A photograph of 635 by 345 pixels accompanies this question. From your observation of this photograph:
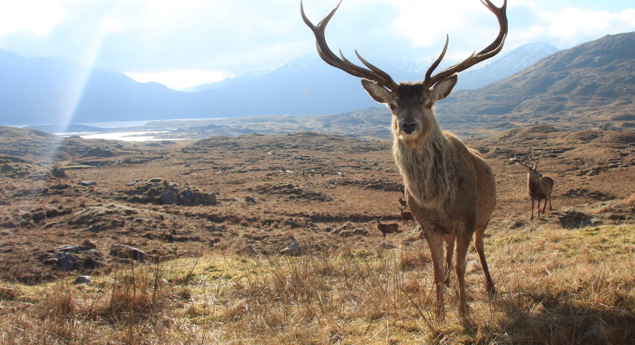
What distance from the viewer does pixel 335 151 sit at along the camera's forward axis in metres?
69.6

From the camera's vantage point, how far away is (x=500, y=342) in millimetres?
3258

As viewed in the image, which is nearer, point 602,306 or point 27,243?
point 602,306

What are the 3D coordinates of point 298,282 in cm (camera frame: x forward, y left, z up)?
(514, 25, -149)

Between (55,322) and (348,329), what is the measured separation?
3010mm

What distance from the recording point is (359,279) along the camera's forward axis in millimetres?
5395

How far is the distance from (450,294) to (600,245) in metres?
3.89

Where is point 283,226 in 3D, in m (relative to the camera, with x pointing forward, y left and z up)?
(17.36, 1.52, -2.50)

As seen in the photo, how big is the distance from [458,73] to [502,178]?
29421 mm

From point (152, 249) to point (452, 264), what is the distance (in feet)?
29.2

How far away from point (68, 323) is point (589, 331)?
4.98 meters

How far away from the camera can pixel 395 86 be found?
540 centimetres

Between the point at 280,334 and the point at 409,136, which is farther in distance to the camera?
the point at 409,136

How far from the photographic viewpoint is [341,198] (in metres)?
27.1

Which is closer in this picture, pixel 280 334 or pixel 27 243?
pixel 280 334

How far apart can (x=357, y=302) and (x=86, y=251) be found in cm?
791

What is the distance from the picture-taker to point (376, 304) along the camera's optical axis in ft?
14.1

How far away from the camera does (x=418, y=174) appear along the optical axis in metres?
4.95

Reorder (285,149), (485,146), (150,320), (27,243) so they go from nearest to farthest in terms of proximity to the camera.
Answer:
1. (150,320)
2. (27,243)
3. (485,146)
4. (285,149)

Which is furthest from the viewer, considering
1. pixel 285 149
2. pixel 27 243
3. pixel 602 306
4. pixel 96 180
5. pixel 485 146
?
pixel 285 149

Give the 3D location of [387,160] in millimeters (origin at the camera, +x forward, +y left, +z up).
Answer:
(54068, -10340, 1852)

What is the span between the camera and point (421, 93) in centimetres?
523

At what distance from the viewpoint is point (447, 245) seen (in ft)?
17.6
